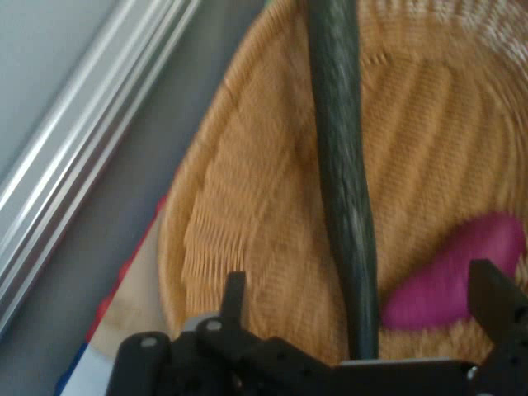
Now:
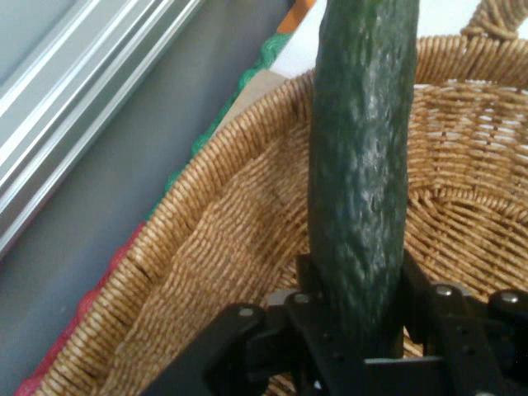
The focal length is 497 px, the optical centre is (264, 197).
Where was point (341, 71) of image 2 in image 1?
out of view
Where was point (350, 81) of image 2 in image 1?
out of view
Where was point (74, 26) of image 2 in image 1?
out of view
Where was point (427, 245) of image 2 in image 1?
[384, 85]
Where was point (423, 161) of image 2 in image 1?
[377, 35]
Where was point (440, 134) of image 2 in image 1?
[384, 16]
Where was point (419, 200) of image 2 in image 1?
[378, 61]
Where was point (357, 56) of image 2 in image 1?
out of view
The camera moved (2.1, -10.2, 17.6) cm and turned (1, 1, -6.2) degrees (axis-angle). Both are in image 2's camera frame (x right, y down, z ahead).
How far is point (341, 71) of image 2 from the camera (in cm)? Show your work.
Same point in image 1: out of view, so can't triangulate
Estimated depth ~ 15.0 cm
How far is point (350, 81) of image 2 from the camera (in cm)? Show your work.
Same point in image 1: out of view, so can't triangulate
Estimated depth ~ 14.9 cm
